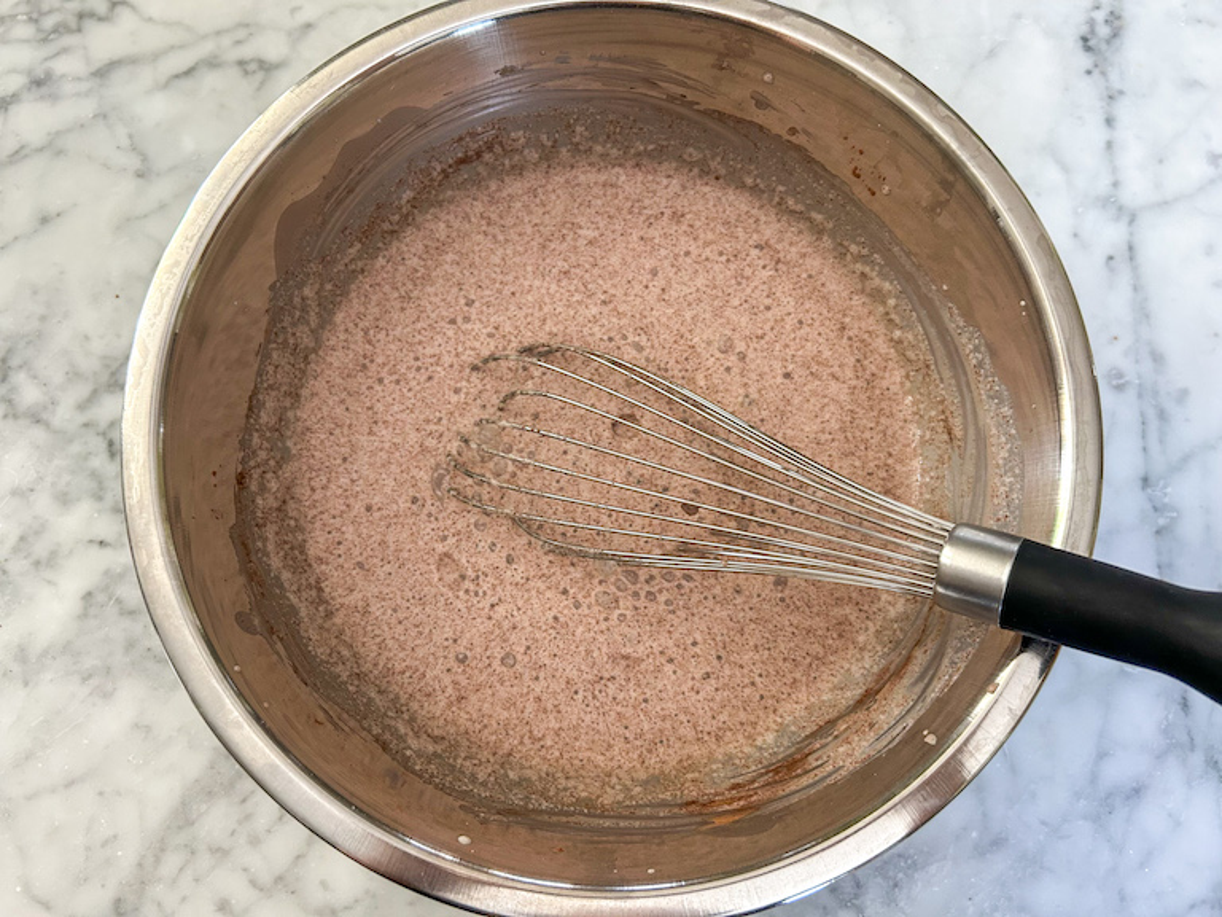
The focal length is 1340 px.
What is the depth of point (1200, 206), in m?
0.37
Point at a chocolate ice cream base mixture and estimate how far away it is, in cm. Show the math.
Position in the image: (548, 620)
Edge pixels: (560, 117), (618, 811)
Apparent size = sqrt((618 - 560)**2 + (811 - 117)**2) = 696 px
Real size ~ 18.6 cm
Distance from the camera = focal length * real size / apparent size = 1340 * 18.6 / 696 = 35.8 cm
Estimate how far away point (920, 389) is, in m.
0.37
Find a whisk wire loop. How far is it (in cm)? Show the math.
Position in the image: (667, 494)
Edge pixels: (476, 427), (934, 556)
Apparent size = sqrt((934 - 476)**2 + (556 - 427)**2) = 476 px
Real size ~ 12.6 cm
Distance from the camera = focal length * real size / apparent size = 1340 * 12.6 / 476 = 35.5 cm
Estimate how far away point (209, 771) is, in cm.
35.3
